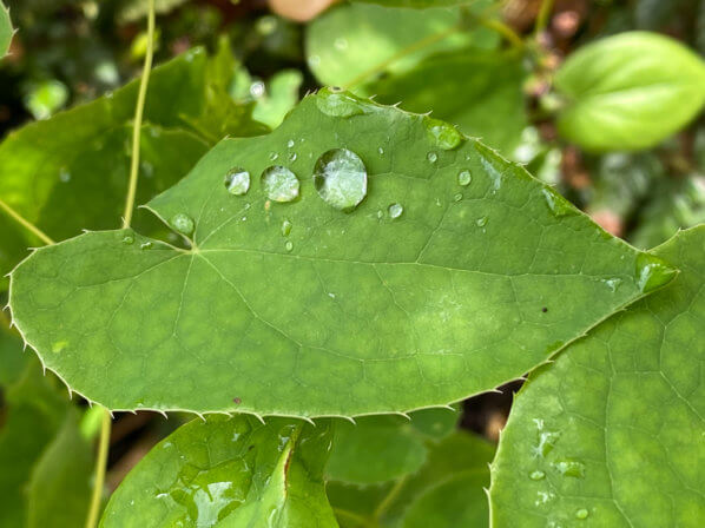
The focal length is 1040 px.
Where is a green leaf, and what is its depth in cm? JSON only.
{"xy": [331, 279], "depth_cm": 11.8}
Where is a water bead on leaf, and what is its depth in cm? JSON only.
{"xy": [341, 179], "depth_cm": 11.8}
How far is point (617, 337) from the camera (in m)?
0.117
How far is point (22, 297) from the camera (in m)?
0.123
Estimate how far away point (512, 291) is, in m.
0.114
